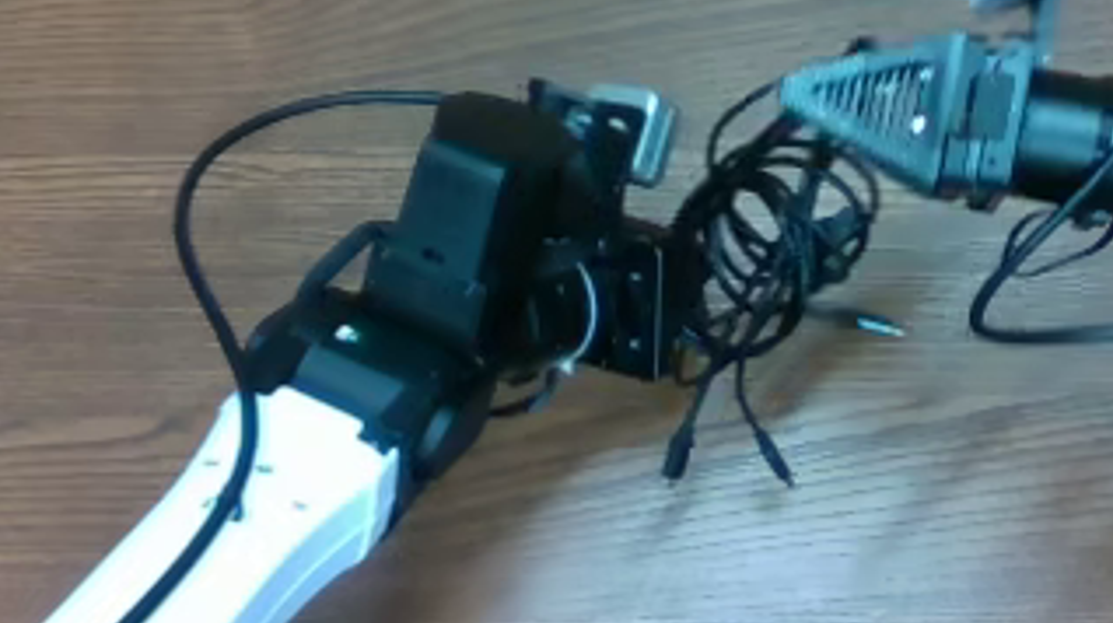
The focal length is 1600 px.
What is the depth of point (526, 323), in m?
0.68
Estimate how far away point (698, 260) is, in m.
0.80
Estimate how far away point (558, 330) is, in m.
0.69
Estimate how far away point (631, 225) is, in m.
0.74
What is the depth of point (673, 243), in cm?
71.5
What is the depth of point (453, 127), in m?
0.62
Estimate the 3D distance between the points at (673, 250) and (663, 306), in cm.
2.5
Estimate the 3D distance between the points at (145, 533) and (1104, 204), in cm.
39.4
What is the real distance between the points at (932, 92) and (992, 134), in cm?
4.7
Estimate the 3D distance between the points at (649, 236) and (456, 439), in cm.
15.1
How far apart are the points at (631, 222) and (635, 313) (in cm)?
4.7
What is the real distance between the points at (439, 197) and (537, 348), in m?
0.10
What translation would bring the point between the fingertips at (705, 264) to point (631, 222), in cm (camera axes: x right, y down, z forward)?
-3.5, -2.3, -7.3
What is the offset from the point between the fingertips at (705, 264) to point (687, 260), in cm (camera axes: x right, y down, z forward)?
-0.9, -0.6, -9.2
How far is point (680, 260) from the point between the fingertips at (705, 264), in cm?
10.3
